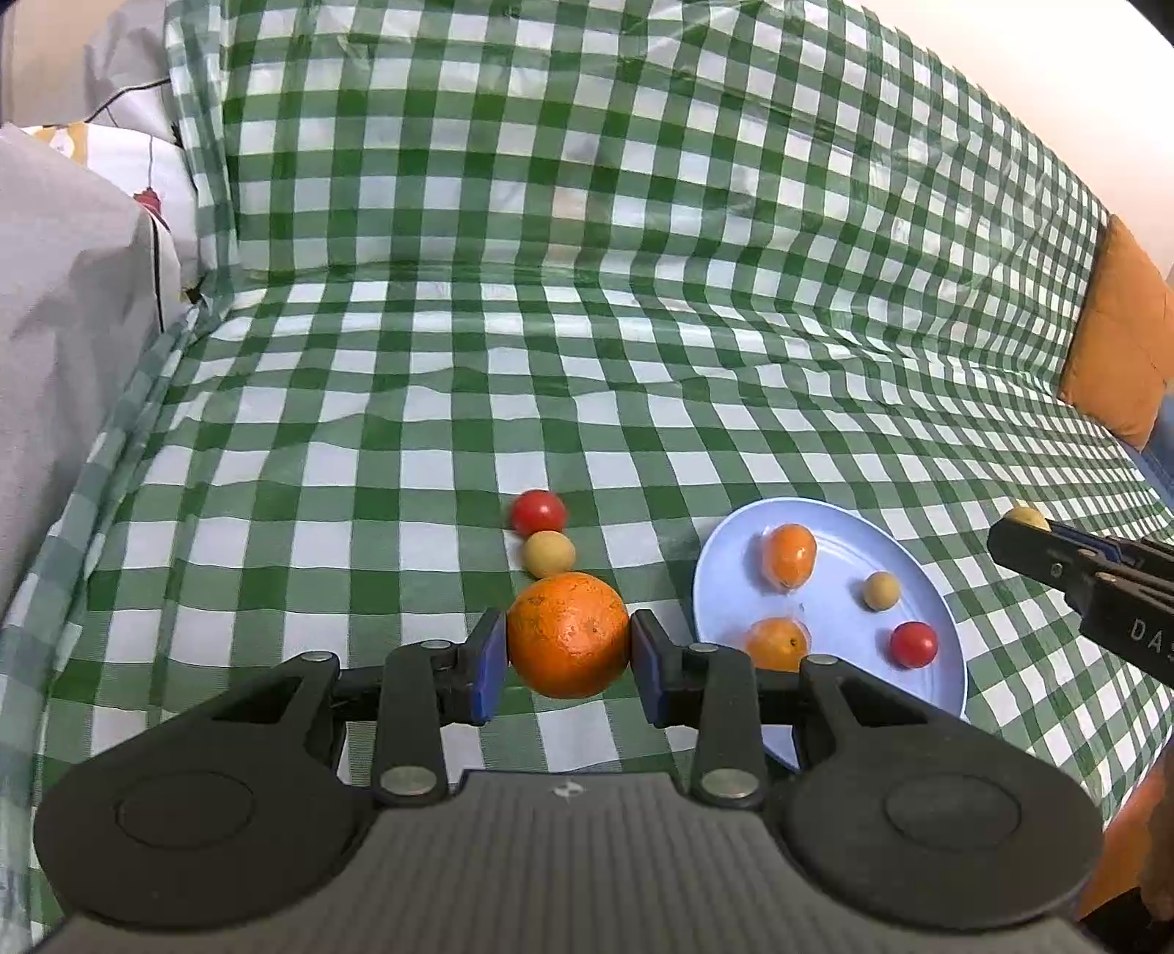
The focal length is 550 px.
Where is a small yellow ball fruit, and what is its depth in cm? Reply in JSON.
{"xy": [549, 552], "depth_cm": 29.9}
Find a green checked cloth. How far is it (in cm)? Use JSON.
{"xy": [412, 412], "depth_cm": 36.9}
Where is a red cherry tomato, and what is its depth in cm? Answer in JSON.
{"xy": [538, 512], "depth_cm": 31.5}
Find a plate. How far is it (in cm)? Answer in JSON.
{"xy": [844, 588], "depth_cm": 33.6}
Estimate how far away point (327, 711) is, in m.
0.078
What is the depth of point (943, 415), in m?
0.556
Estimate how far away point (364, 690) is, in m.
0.091
